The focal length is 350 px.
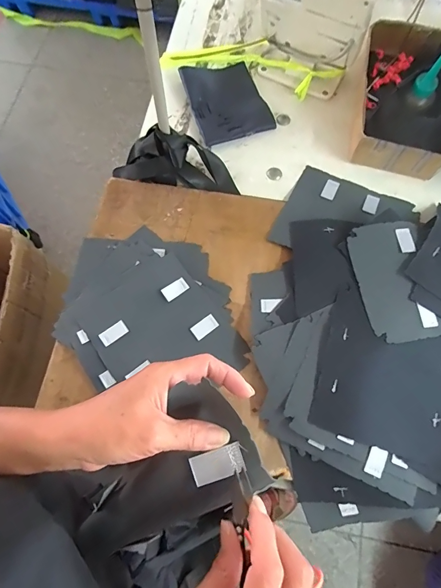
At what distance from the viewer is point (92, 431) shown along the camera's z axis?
221 mm

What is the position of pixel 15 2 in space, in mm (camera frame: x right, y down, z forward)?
(-1197, -1704, 2070)

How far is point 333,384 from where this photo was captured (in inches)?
17.32

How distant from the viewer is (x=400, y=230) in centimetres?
50.1

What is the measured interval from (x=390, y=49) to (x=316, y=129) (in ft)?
0.766

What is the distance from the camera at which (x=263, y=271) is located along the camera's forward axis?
0.524m

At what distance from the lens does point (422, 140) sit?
519 mm

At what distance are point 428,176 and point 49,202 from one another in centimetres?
153.3

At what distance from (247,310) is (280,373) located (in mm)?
101

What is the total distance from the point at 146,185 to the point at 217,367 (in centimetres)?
41.6

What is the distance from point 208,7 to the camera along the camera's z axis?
28.67 inches

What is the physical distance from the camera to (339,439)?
1.392 feet

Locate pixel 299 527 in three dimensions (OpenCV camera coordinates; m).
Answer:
(0.257, 0.754, 1.142)

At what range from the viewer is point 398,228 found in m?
0.502

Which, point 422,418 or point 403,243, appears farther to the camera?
point 403,243

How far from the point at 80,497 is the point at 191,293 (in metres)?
0.273

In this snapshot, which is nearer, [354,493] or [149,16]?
[149,16]

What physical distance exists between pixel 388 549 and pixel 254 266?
1.123 meters

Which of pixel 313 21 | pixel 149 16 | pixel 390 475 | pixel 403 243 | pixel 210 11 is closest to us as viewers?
pixel 149 16

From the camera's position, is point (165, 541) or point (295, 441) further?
point (295, 441)

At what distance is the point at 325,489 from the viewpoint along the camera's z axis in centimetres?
43.5

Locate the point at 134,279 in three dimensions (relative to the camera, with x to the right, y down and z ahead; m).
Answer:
(-0.124, -0.021, 0.509)

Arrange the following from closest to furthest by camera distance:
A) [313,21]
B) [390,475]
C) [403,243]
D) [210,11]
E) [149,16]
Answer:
1. [149,16]
2. [390,475]
3. [403,243]
4. [313,21]
5. [210,11]
